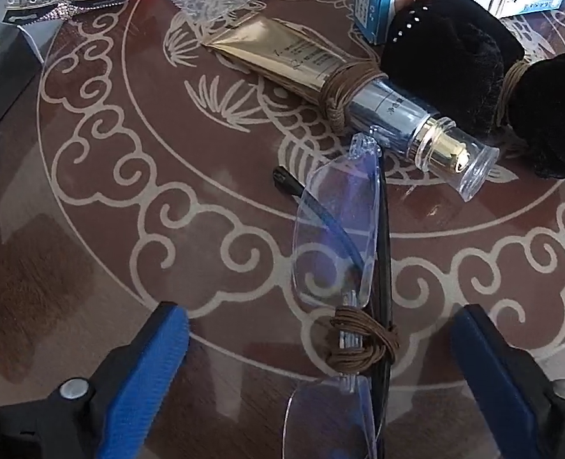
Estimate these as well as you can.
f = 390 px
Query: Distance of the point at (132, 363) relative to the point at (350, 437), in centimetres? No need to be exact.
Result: Looks like 7 cm.
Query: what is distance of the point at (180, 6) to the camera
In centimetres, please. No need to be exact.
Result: Around 18 cm.
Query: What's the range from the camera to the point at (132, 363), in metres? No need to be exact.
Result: 0.09 m.
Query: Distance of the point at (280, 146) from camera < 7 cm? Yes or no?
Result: no
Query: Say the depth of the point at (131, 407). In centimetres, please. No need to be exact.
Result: It's about 8 cm away.
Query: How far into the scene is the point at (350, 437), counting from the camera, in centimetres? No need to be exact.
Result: Around 11 cm.
